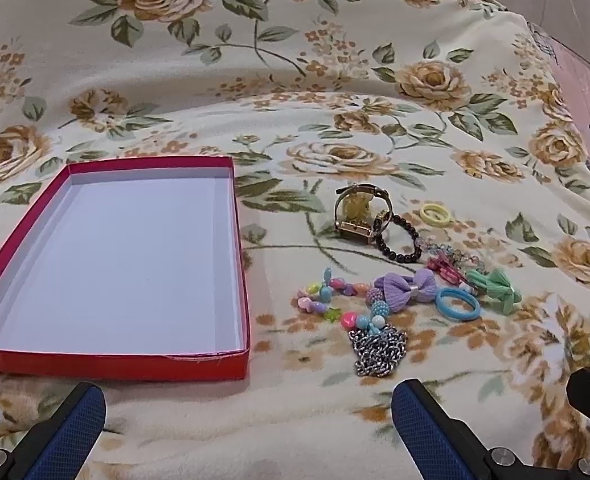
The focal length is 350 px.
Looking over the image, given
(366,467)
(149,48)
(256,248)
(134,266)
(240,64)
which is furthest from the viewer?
(240,64)

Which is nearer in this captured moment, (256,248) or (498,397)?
(498,397)

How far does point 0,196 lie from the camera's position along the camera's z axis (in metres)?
0.377

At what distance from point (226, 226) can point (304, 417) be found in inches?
8.04

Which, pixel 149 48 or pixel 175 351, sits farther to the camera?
pixel 149 48

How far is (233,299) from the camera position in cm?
25.8

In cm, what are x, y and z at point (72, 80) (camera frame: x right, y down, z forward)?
(-36.2, -28.8, 46.4)

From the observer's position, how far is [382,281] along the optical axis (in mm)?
259

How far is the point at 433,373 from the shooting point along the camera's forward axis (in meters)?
0.199

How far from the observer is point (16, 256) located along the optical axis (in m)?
0.245

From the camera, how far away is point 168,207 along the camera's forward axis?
0.351m

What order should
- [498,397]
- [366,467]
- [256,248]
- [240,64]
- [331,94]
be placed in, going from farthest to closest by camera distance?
[331,94]
[240,64]
[256,248]
[498,397]
[366,467]

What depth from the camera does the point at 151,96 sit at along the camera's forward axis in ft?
1.777

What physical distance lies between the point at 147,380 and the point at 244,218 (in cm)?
20.0

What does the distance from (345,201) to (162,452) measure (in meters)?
0.286

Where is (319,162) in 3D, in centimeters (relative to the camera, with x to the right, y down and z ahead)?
(3.3, -10.2, 45.5)

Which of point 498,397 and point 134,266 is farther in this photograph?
point 134,266

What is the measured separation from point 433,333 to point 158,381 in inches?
7.53

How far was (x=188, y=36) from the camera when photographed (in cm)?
53.2

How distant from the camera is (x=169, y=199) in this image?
0.367 metres

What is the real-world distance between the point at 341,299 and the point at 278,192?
0.175 m

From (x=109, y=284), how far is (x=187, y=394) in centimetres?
12.3

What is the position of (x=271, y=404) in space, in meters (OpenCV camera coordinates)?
(-0.012, 0.095, 0.188)
